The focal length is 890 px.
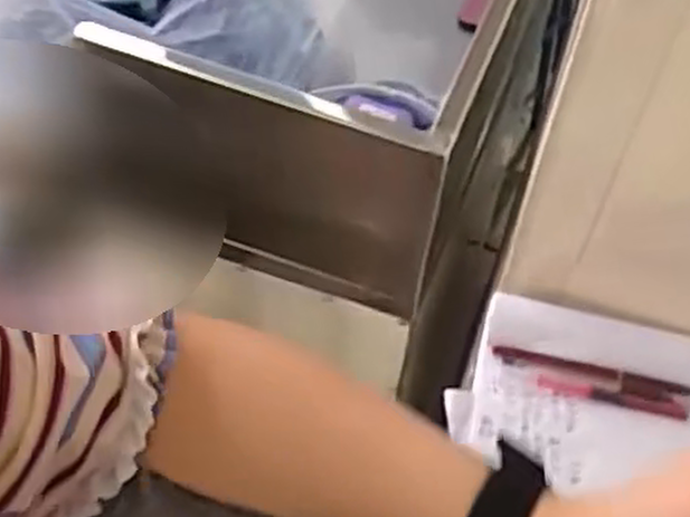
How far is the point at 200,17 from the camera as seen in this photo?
2.593 feet

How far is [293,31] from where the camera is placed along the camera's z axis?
840 mm

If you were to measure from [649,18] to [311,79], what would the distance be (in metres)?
0.437

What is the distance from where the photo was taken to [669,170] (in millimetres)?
540

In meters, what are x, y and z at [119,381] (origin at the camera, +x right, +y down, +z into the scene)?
(-0.092, 0.050, 0.362)

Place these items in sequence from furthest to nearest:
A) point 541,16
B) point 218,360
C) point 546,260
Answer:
1. point 541,16
2. point 546,260
3. point 218,360

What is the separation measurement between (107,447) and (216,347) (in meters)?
0.059

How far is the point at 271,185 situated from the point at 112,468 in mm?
825

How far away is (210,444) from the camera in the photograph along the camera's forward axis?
370mm

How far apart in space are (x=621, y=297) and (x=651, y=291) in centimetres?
2.2

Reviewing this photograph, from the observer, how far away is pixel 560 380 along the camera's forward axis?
2.029 feet

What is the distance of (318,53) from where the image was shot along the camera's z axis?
33.80 inches

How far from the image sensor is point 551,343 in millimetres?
634

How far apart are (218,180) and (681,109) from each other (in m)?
0.773

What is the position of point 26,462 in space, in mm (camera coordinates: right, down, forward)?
(-116, 75, 325)

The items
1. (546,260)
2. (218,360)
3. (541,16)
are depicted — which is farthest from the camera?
(541,16)

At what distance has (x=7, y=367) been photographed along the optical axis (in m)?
0.315

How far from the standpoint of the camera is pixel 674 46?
475mm

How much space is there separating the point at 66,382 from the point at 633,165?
0.370 m

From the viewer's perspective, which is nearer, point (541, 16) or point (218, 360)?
point (218, 360)

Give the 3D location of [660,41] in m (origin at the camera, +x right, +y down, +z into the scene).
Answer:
(0.170, -0.117, 0.477)
